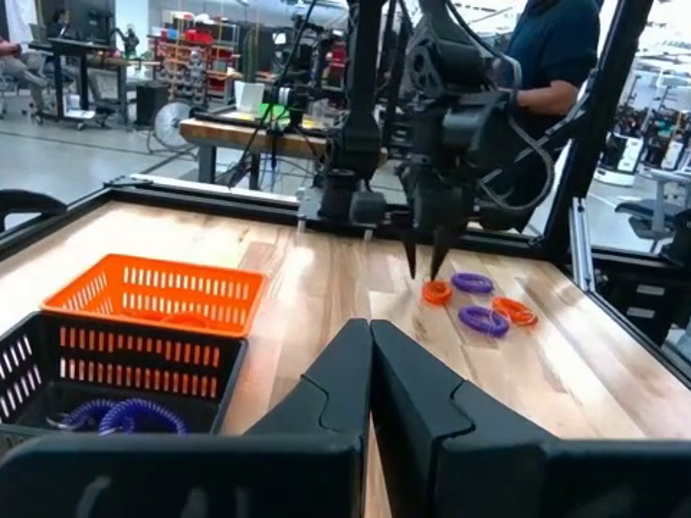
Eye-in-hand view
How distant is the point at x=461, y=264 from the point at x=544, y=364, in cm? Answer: 26 centimetres
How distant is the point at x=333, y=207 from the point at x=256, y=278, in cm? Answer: 33 centimetres
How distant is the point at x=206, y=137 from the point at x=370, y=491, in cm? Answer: 128 centimetres
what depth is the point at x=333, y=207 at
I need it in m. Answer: 0.74 metres
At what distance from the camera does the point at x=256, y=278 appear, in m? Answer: 0.43 metres
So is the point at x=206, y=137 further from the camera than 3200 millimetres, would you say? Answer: no
